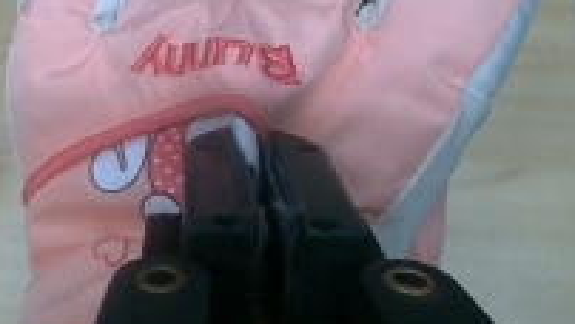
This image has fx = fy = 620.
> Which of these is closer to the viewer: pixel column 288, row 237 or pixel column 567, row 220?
pixel column 288, row 237
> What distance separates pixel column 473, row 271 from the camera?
0.250 m
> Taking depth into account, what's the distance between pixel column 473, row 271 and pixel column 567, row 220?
0.046 m
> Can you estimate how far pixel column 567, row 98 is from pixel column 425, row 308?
0.258 m
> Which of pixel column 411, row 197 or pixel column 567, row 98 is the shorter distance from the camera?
pixel column 411, row 197
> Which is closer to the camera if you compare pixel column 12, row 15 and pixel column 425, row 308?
pixel column 425, row 308
